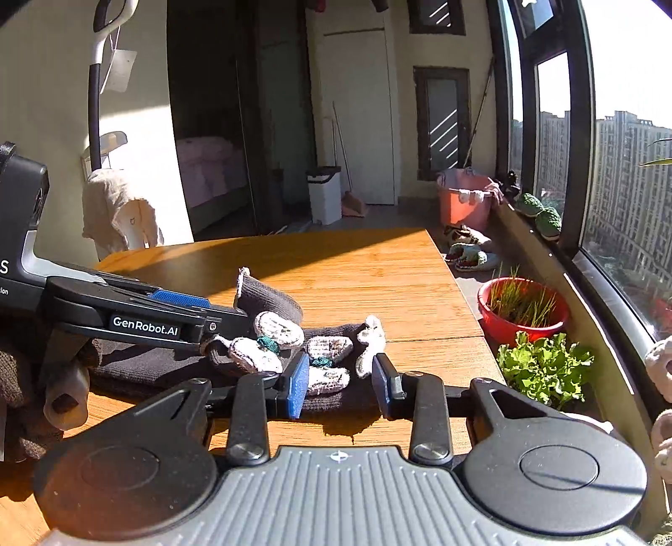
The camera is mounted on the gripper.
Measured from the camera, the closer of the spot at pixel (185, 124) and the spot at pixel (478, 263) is the spot at pixel (478, 263).
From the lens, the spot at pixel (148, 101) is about 0.8m away.
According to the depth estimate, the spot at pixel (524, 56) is 1.2m from the camera.
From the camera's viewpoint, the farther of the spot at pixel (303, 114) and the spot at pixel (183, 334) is the spot at pixel (303, 114).
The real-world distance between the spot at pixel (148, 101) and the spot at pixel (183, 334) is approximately 1.1m.
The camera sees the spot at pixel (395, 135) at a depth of 2.3m.
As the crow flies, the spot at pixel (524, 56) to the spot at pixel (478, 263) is 1.3m.
